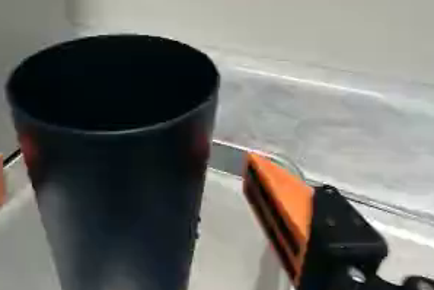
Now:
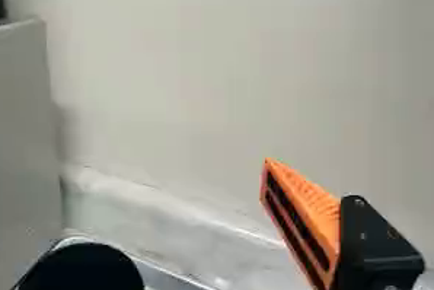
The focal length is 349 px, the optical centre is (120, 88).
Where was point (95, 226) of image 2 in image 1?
hidden
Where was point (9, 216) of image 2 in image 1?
[5, 51]
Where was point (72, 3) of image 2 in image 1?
out of view
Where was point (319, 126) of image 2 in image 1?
out of view
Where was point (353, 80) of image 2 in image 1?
out of view
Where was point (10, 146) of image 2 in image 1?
out of view
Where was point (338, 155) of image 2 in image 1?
out of view
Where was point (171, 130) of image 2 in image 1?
out of view
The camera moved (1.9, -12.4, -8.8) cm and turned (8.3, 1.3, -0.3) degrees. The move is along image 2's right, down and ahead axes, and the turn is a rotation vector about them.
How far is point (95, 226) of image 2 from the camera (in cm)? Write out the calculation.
In image 1: hidden, so can't triangulate
Estimated depth ≈ 48.9 cm
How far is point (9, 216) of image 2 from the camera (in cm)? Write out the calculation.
In image 1: (5, 51)
Lens distortion: small
With the camera's turn undone = (5, 51) rotated by (-8.3, -1.3, 0.3) degrees = (-3, 101)
Disparity in y = 101 − 216 = -115 px
Pixels from centre = 101 − 88 = 13 px
Depth = (focal length × move down − pixels from centre × move ahead) ÷ disparity = (349 × (-12.4) − 13 × (-8.8)) ÷ (-115) = (-4327.6 − (-114.4)) ÷ (-115) = -4213.2 ÷ (-115) = 36.6 cm
